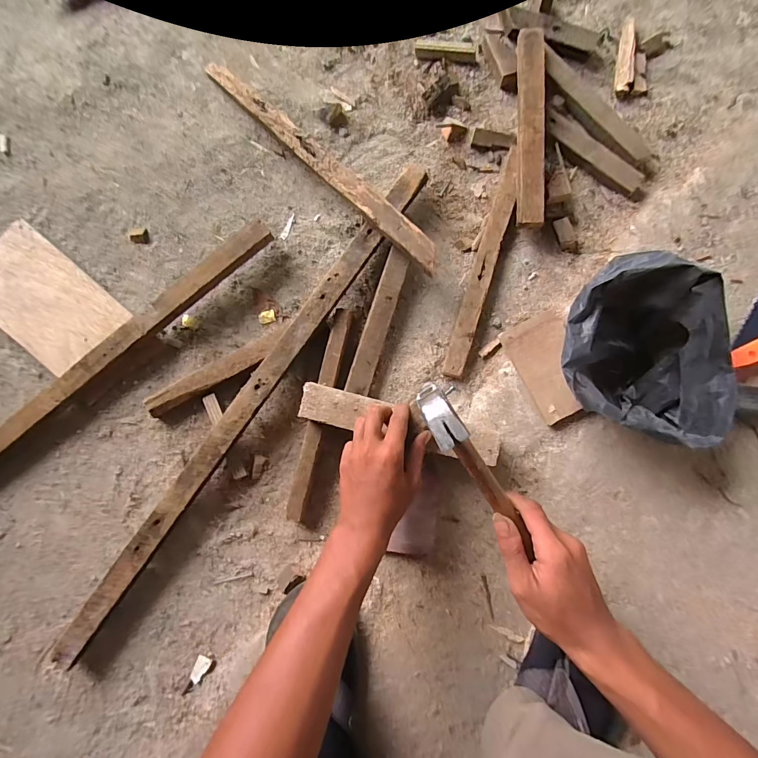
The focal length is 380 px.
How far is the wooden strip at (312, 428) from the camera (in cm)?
51.1
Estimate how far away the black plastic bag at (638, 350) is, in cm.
42.9
